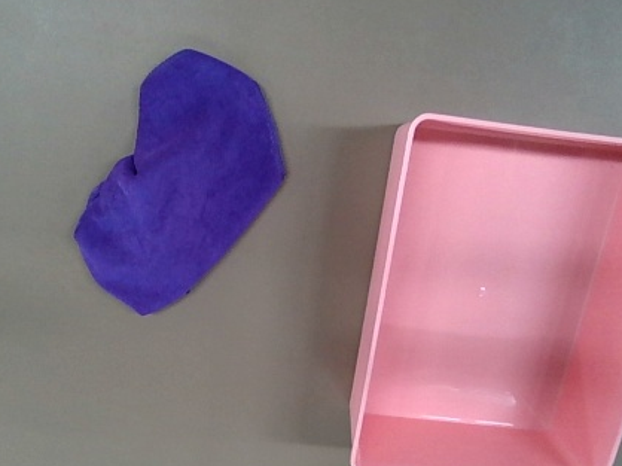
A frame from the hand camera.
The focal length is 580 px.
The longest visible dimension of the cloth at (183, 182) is 10 inches.
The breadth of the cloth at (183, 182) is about 5 inches.
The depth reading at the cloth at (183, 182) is 21 inches.
